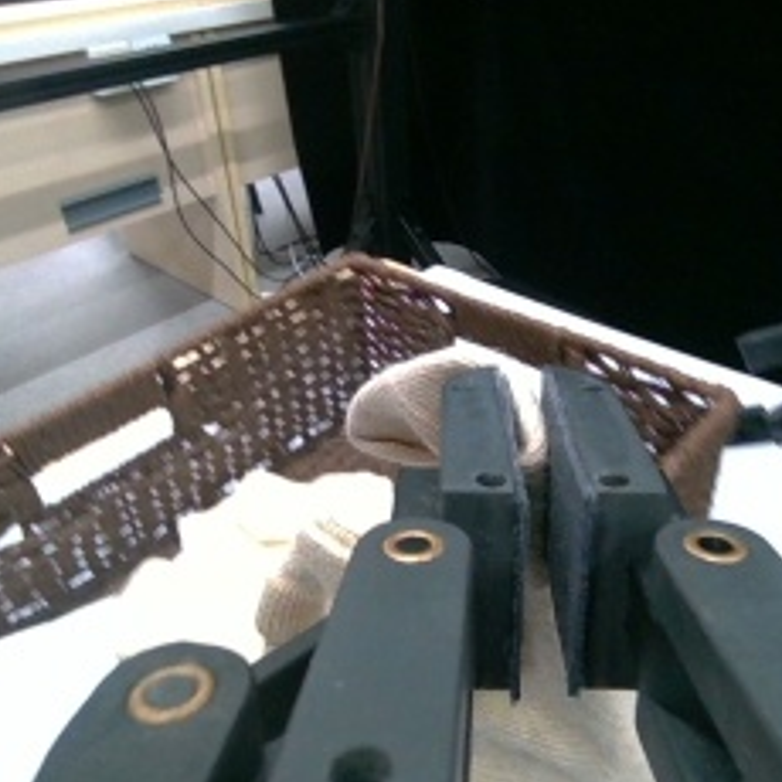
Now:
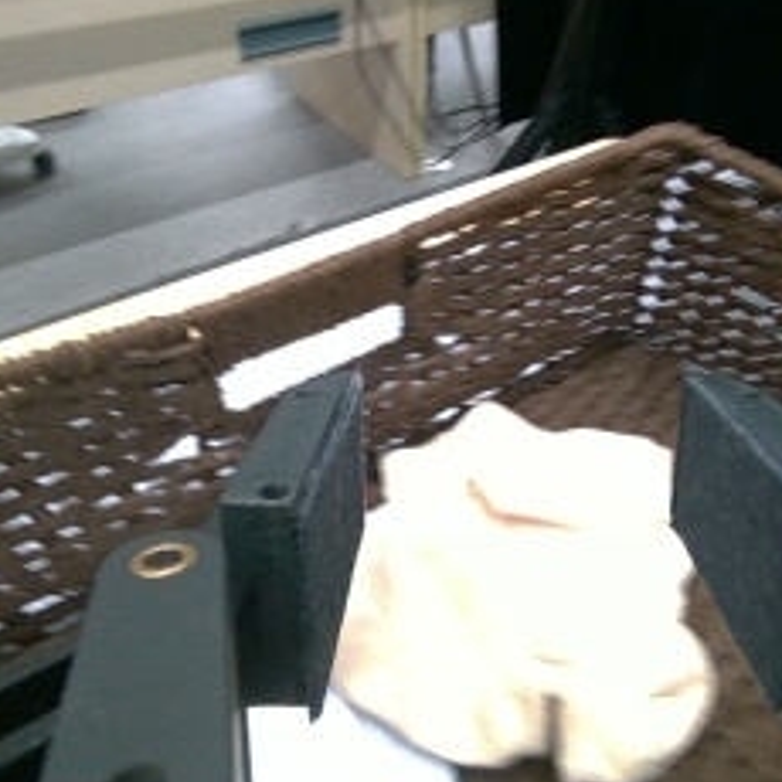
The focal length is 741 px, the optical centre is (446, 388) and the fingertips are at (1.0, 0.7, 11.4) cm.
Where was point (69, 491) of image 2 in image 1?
out of view
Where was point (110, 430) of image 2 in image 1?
out of view
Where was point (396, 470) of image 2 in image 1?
[188, 531]
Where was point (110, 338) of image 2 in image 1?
out of view
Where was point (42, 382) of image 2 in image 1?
out of view
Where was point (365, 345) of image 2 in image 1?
[146, 442]
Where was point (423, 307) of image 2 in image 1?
[186, 408]
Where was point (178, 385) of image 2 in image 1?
[1, 489]
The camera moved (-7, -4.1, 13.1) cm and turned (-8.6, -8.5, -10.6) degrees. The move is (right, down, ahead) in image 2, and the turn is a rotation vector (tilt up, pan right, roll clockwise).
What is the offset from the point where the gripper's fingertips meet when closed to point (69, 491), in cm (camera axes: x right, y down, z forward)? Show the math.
Match in image 1: out of view, so can't triangulate
Estimated depth ≈ 24.6 cm
Right of the camera = (x - centre x) * depth / focal length = (69 - 446) * 24.6 / 741 = -12.5 cm
Down from the camera = (y - centre y) * depth / focal length = (491 - 388) * 24.6 / 741 = 3.4 cm
Offset = (right, down, depth) - fingertips = (-12.5, 3.4, 24.6) - (1.0, 0.7, 11.4) = (-13.5, 2.7, 13.2) cm
Between the fingers? no
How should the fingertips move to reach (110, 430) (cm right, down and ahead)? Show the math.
Match in image 1: out of view, so can't triangulate
Estimated depth ≈ 24.4 cm
Right of the camera = (x - centre x) * depth / focal length = (110 - 446) * 24.4 / 741 = -11.1 cm
Down from the camera = (y - centre y) * depth / focal length = (430 - 388) * 24.4 / 741 = 1.4 cm
Offset = (right, down, depth) - fingertips = (-11.1, 1.4, 24.4) - (1.0, 0.7, 11.4) = (-12.1, 0.7, 13.0) cm
Between the fingers? no
